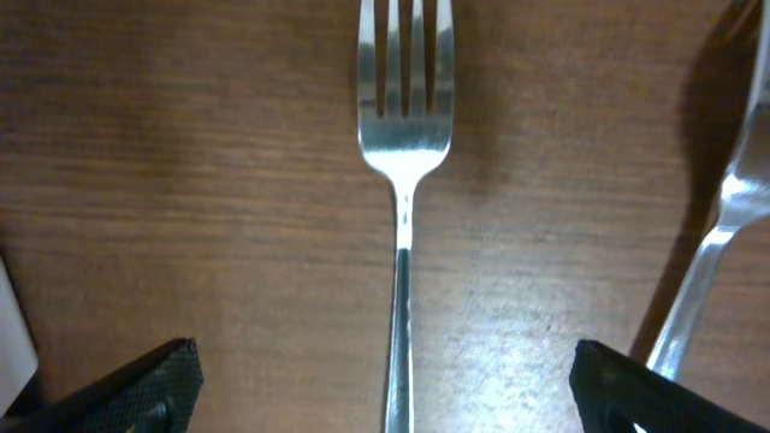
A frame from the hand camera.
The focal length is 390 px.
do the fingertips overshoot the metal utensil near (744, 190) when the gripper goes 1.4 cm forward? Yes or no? no
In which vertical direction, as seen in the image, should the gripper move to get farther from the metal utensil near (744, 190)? down
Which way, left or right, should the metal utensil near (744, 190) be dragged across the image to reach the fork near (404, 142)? left
